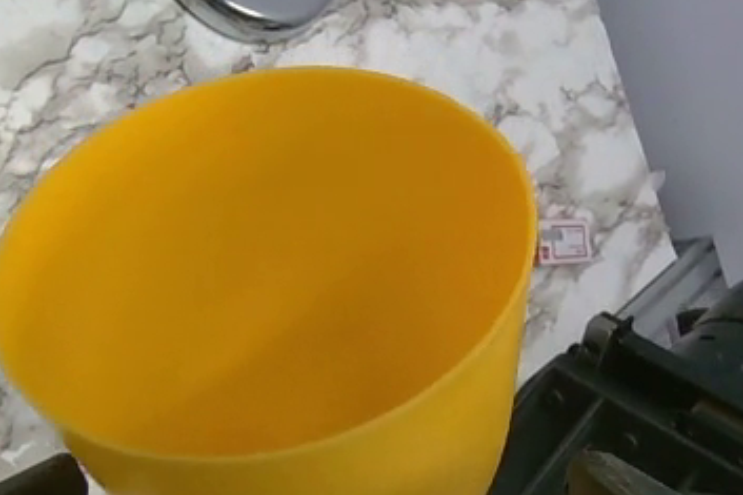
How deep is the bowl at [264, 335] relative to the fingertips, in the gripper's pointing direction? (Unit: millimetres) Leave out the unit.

40

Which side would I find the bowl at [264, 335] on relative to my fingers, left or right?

left

